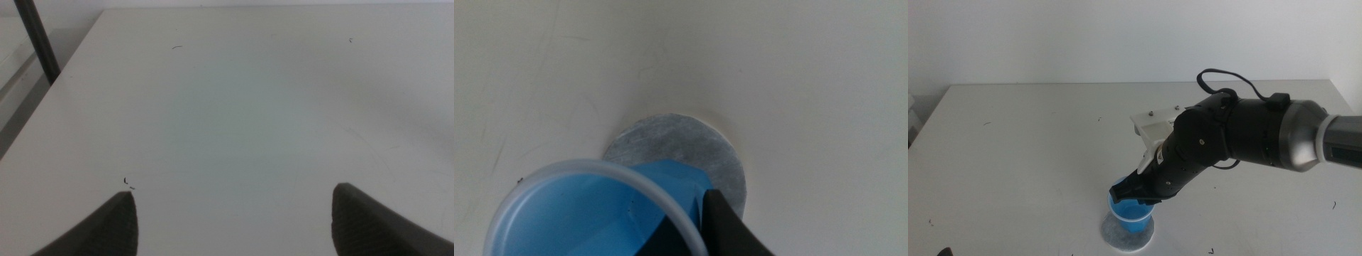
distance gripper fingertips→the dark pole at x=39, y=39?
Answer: Around 37.8 centimetres
